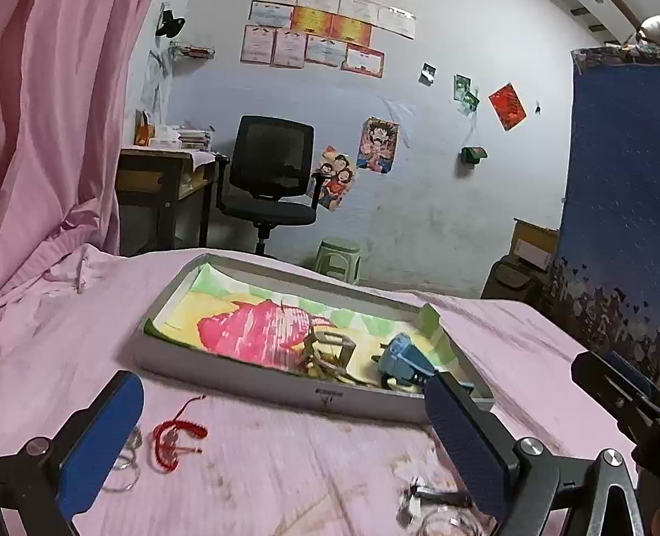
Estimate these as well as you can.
Need to know if the tray near (235, 374) is further from the camera than the bed near (290, 501).
=> Yes
Point (405, 229): less than 1.4 meters from camera?
=> No
Depth estimate for point (369, 87), please.
=> Looks like 2.06 meters.
Compared with point (211, 523), is point (175, 45) farther from the camera?
=> Yes
please estimate depth for point (501, 29)
=> Approximately 2.09 meters.
Compute the depth of point (399, 222) in camera coordinates.
=> Looks like 2.38 meters.
Estimate depth: point (342, 422).
=> Depth: 0.27 meters.
Let me check the distance from the tray near (235, 374) to the bed near (290, 501).
=> Close to 0.11 meters.
